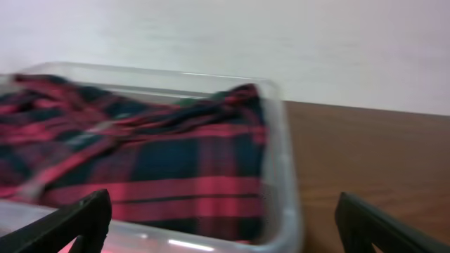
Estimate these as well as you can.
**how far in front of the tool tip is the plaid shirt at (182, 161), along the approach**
3.0 in

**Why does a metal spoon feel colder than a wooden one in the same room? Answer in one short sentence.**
Metal conducts heat away from your hand faster than wood does.

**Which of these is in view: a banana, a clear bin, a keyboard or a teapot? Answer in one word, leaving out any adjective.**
Bin

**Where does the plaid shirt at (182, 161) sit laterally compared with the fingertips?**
left 1.2 in

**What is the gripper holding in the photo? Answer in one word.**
Nothing

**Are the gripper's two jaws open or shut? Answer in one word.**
Open

